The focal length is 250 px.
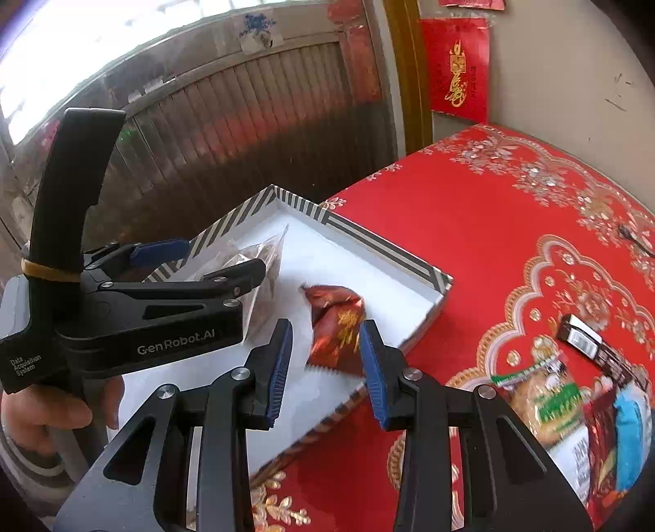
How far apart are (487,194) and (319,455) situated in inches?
12.20

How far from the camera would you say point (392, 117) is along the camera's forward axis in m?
0.53

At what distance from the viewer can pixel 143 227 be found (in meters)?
0.34

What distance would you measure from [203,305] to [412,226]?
20.7 cm

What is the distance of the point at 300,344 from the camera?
0.18 meters

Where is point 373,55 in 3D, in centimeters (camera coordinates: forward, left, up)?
(40.4, -11.1, 47.6)

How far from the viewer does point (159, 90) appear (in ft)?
0.78

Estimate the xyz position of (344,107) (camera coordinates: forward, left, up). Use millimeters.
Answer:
(453, -42, 340)

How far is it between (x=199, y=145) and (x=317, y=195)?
0.28 m

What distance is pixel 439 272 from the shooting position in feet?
0.50

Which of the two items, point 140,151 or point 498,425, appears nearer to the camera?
point 498,425

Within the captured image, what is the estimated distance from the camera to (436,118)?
1.739 feet

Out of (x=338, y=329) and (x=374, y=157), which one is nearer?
(x=338, y=329)

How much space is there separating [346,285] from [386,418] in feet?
0.49

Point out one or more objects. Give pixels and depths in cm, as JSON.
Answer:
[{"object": "striped-rim white box", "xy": [376, 241], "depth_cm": 18.9}, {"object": "red tablecloth", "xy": [491, 229], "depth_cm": 21.3}, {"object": "dark red snack packet", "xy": [338, 323], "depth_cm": 15.1}]

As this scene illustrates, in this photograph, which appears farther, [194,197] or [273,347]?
[194,197]

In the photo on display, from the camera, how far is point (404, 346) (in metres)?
0.14

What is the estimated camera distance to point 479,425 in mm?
50
